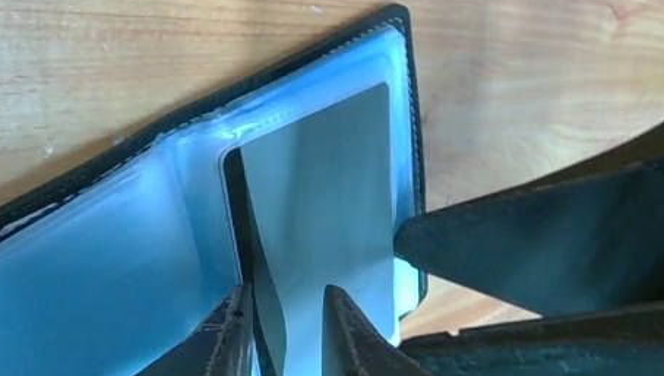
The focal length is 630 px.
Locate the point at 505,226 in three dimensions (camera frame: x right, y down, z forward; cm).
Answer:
(4.9, 1.1, 18.5)

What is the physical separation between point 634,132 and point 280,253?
0.277 metres

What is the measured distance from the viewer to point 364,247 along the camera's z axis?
17.9 cm

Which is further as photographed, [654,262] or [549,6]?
[549,6]

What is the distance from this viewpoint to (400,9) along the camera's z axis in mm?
178

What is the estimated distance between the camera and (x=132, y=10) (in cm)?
12.1

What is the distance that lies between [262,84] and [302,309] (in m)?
0.059

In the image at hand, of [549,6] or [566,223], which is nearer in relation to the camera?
[566,223]

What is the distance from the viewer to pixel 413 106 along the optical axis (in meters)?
0.189

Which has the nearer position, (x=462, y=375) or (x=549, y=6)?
(x=462, y=375)

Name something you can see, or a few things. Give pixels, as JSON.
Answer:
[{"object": "thin dark leaf", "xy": [256, 290]}]

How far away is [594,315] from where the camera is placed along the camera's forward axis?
0.132 meters

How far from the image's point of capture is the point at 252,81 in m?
0.145

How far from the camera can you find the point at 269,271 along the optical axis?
0.153 m

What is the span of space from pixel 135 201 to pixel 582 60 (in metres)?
0.223

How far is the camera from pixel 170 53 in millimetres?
130

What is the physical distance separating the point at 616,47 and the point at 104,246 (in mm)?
268

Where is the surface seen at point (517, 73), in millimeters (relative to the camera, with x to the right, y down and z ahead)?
(68, -42, 243)
